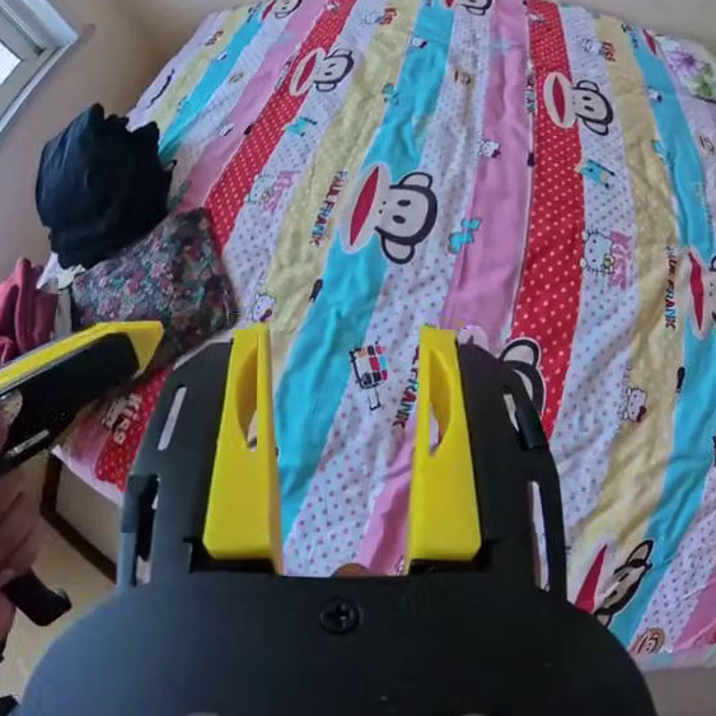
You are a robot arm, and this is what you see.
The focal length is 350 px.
I'd like the distance from the camera to the spot at (331, 534).
[a] 106.6 cm
[b] 51.5 cm
[c] 12.0 cm
[d] 24.9 cm
Answer: [b]
Camera-to-spot at (149, 46) range?
[a] 112.2 cm
[b] 69.4 cm
Answer: [a]
farther from camera: the spot at (393, 462) or the spot at (288, 224)?
[a] the spot at (288, 224)
[b] the spot at (393, 462)
Answer: [a]
I'd like the distance from the camera to the spot at (65, 197).
[a] 61.0 cm
[b] 29.4 cm
Answer: [a]
Where along the depth axis is the spot at (282, 351), counting from the camera?
[a] 31.6 cm
[b] 60.6 cm
[c] 16.5 cm
Answer: [b]
